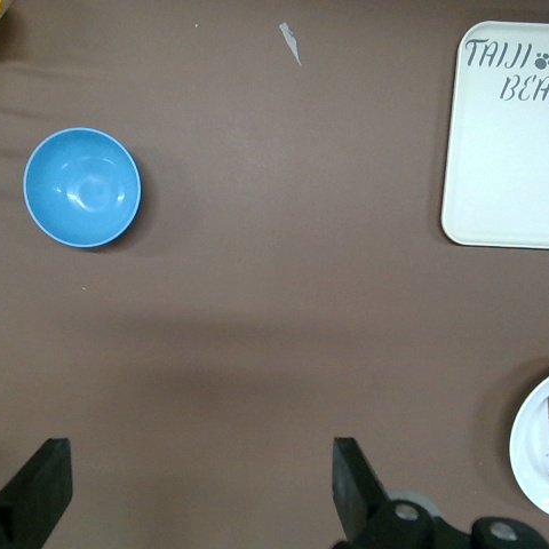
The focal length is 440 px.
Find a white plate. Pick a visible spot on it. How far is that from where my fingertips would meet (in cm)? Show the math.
Where the fingertips would meet: pixel (203, 447), depth ≈ 16.4 cm
White plate: pixel (518, 189), depth ≈ 55.0 cm
Forward = object depth - fingertip depth = 55.0 - 16.4 = 38.6 cm
Right of the fingertips ≈ 37.0 cm
Down from the fingertips ≈ -17.6 cm
Distance = √(forward² + right² + down²) = √(38.6² + 37.0² + (-17.6)²) = 56.3 cm
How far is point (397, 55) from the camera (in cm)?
53.4
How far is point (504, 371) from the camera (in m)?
0.579
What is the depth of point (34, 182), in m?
0.512
